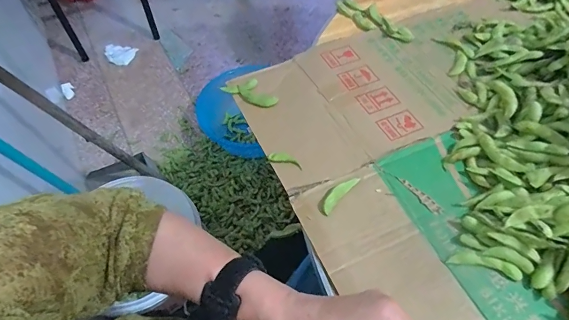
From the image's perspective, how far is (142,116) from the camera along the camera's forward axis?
1.542 metres

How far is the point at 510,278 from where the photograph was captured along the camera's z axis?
1.201ft

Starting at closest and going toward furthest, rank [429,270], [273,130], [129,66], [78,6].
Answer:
[429,270]
[273,130]
[129,66]
[78,6]

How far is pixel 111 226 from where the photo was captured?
1.028 ft

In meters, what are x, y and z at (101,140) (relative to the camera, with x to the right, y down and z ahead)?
(-0.524, -0.054, 1.033)

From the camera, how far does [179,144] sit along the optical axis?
4.744 feet

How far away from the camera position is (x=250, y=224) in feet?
3.691

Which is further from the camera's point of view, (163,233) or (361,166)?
(361,166)

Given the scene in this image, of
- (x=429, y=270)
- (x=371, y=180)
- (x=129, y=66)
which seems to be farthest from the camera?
(x=129, y=66)

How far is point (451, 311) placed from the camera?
1.148 feet

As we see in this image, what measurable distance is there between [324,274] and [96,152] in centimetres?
137.7

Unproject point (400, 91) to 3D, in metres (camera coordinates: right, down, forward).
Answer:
(0.168, -0.100, 0.523)

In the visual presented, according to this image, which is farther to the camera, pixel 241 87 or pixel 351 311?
pixel 241 87

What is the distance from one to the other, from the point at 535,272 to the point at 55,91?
1877 mm

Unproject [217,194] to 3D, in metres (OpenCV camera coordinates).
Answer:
(-0.226, 0.114, 1.208)

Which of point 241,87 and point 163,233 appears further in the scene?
point 241,87

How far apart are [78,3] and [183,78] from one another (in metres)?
0.896

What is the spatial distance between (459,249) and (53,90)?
1.814m

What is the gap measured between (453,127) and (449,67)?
0.121 metres

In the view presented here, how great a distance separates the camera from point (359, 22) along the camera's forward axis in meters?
0.626

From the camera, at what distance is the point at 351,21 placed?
634 mm

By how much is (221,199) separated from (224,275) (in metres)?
0.903

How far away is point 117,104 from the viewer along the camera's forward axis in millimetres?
1611
